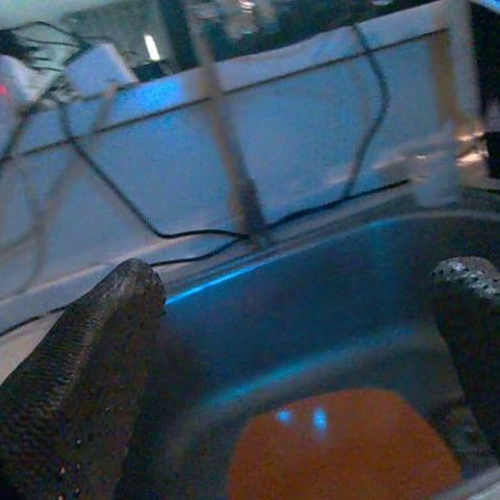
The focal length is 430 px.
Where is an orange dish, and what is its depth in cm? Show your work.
Location: (344, 448)
Edges: (236, 444), (446, 444)
Size in the image = 446 - 236 = 210 px
Real size ≈ 19.4 cm
Distance from the camera = focal length * real size / size in the image = 430 * 19.4 / 210 = 39.7 cm
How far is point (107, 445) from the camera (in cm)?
7.1
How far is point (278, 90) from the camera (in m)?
0.57
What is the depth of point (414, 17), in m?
0.57
